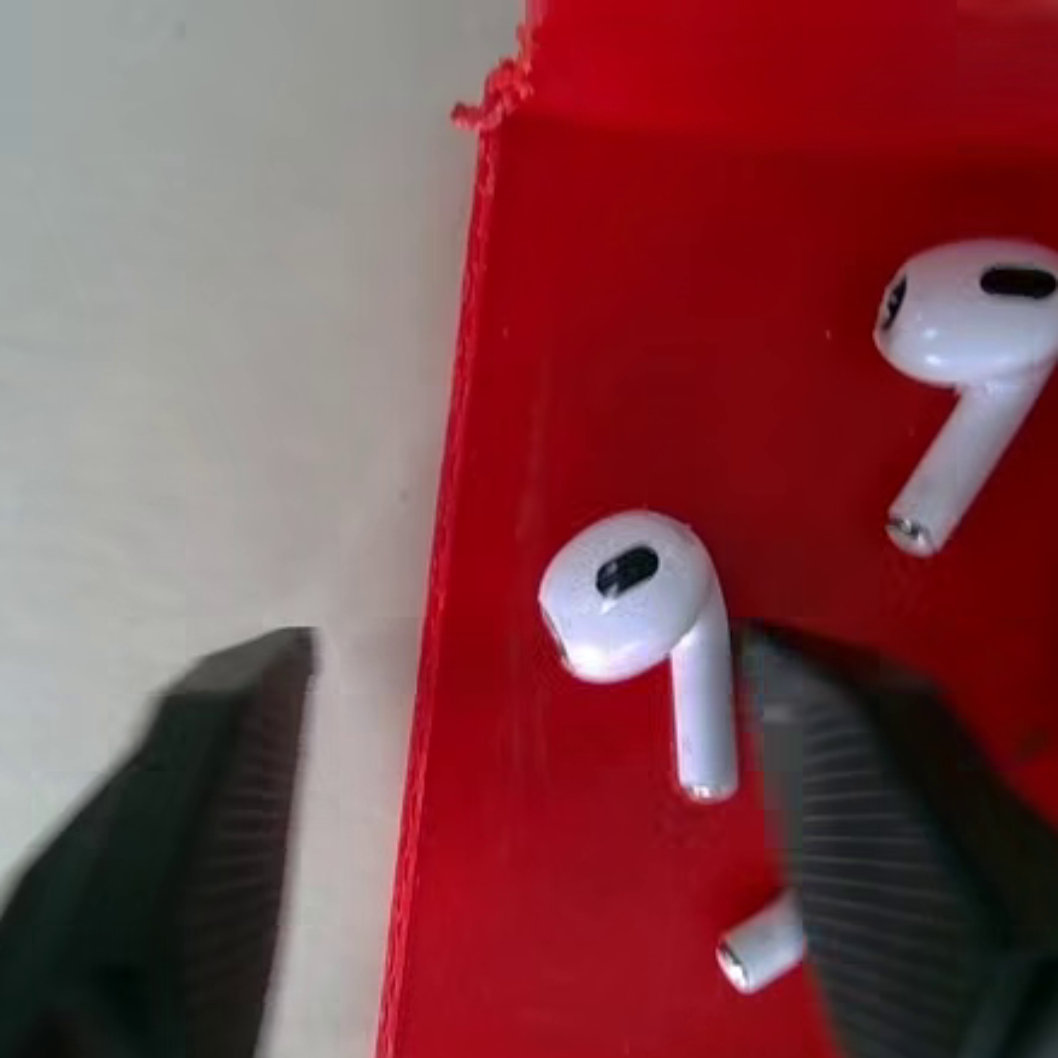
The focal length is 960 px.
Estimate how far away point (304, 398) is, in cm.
11.2
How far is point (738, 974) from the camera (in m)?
0.11
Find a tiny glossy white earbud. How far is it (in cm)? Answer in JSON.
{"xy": [979, 314], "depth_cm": 9.8}
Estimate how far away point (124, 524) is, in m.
0.11
